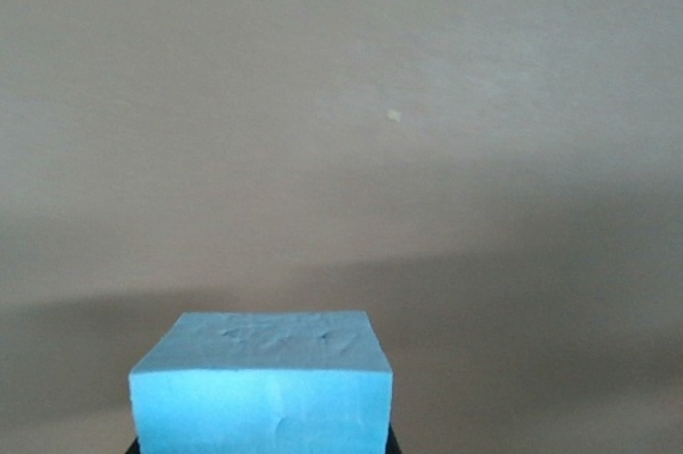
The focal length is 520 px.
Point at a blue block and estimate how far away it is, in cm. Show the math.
Pixel: (262, 410)
Edges: (140, 444), (384, 444)
Span in the image = 384 - 140 = 244 px
Real span ~ 5.9 cm
Depth = focal length * real span / span in the image = 520 * 5.9 / 244 = 12.6 cm
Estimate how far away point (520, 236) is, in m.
0.324
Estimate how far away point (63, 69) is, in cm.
25.6
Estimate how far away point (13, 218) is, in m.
0.265
